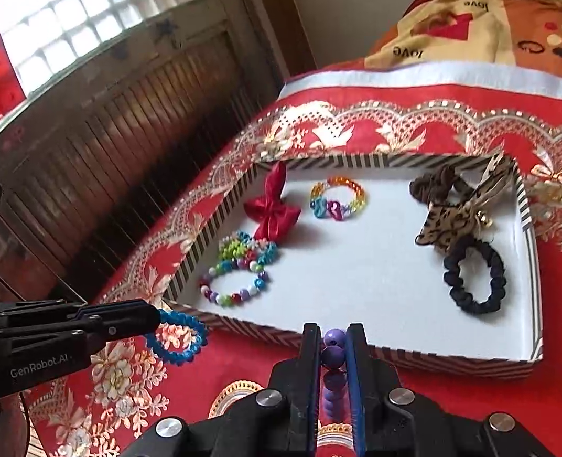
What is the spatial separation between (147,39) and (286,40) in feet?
1.346

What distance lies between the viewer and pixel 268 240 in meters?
0.353

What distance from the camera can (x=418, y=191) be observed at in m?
0.319

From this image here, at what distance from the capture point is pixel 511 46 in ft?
1.226

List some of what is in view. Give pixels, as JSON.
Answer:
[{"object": "blue spiral bracelet", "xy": [179, 335]}, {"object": "purple bead bracelet", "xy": [333, 355]}]

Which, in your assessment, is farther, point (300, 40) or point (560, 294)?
point (300, 40)

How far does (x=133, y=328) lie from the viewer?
0.599 ft

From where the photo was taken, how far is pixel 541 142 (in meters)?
0.303

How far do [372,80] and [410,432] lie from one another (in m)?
0.532

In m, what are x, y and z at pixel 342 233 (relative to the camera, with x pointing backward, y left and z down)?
(-0.333, -0.064, 0.005)

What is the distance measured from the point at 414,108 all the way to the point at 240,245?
307 millimetres

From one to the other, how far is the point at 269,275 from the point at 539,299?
249 millimetres

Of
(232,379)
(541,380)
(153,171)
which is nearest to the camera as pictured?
(541,380)

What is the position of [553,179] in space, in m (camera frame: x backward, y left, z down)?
(-0.274, -0.312, -0.065)

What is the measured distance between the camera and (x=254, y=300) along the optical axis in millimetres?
311

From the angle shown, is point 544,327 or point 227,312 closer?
point 544,327

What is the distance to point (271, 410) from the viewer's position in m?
0.072

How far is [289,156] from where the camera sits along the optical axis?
0.496 m
